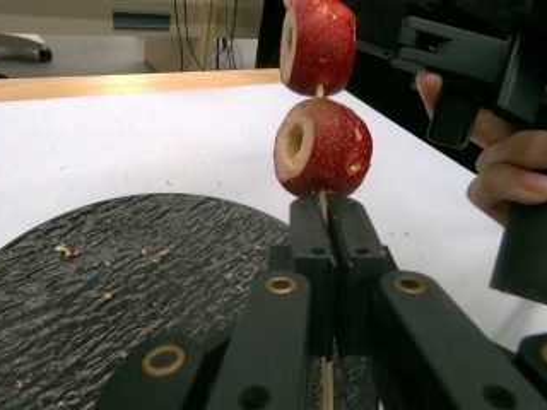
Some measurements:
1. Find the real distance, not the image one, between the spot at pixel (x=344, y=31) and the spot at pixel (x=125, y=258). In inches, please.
7.2 in
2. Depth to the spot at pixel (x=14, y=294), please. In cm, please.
18.7 cm
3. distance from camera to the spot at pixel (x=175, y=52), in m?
1.600 m
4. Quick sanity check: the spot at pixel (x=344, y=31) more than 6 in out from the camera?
no
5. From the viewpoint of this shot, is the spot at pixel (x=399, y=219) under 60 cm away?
yes
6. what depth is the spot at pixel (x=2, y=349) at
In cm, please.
16.8 cm
